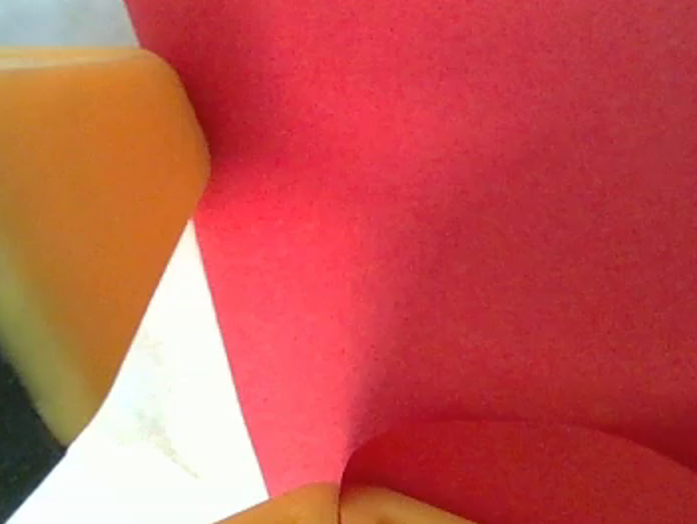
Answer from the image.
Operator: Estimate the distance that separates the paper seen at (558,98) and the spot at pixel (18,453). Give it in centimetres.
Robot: 5.2 centimetres
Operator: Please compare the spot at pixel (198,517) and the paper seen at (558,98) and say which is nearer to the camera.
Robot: The paper seen at (558,98)
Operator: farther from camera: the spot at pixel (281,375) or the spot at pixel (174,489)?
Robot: The spot at pixel (174,489)
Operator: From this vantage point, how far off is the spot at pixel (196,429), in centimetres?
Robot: 11.8 centimetres
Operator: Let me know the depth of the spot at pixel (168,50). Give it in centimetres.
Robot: 9.5 centimetres
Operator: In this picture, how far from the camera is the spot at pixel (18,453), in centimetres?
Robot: 6.2 centimetres
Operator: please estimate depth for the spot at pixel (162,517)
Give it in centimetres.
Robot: 13.3 centimetres
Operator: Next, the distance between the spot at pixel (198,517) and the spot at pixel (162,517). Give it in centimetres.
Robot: 1.2 centimetres
